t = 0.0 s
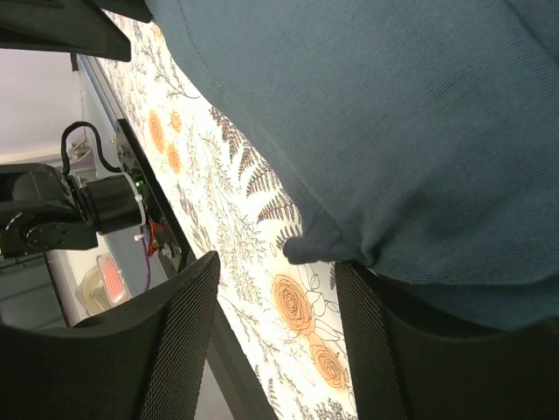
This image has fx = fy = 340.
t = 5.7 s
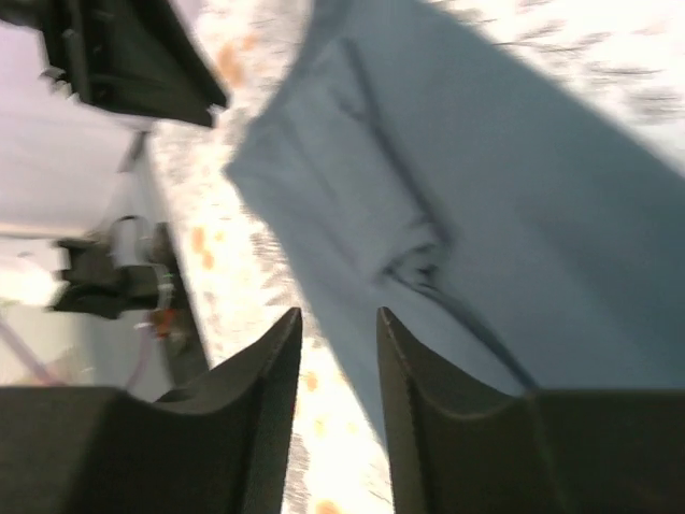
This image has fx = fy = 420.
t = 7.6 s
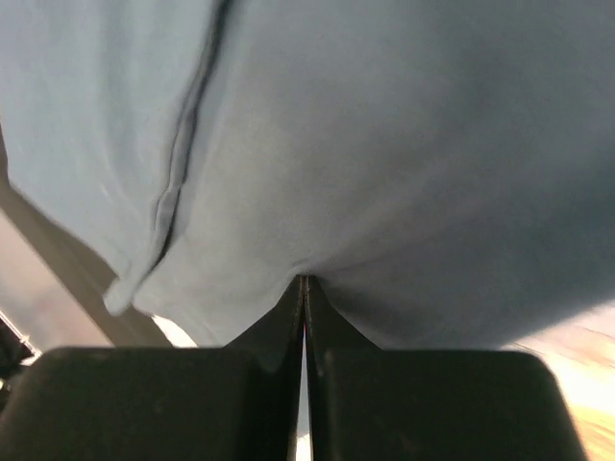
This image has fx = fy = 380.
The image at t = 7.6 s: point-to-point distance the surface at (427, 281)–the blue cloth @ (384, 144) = 1.8 inches.
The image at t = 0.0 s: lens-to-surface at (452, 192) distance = 3.4 inches.
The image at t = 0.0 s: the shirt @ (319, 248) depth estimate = 5.3 inches.
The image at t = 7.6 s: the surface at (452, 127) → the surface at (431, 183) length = 0.6 inches.
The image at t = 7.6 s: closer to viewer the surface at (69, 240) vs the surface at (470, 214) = The surface at (470, 214).
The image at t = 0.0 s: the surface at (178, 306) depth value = 3.7 inches.
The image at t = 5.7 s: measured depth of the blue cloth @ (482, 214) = 10.1 inches.
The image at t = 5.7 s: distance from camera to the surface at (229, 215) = 19.0 inches.
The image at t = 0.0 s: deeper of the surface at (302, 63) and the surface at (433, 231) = The surface at (302, 63).
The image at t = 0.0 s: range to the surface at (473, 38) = 3.1 inches.
